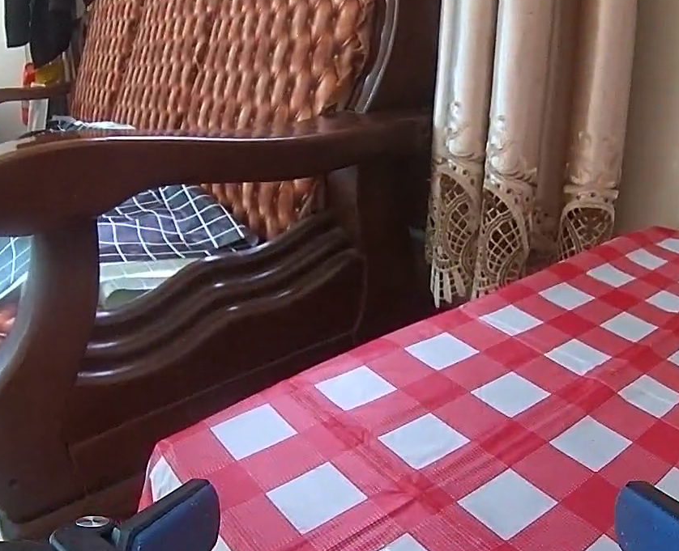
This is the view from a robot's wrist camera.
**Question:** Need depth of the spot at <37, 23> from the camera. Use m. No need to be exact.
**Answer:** Roughly 1.77 m.

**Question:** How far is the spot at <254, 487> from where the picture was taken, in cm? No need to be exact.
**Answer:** Roughly 25 cm.

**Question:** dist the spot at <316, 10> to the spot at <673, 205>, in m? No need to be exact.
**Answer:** Roughly 0.52 m.

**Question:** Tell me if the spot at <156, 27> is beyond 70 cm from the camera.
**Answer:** Yes.

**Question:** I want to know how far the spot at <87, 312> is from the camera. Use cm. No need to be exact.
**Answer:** Roughly 55 cm.

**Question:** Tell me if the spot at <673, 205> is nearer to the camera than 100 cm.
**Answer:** Yes.

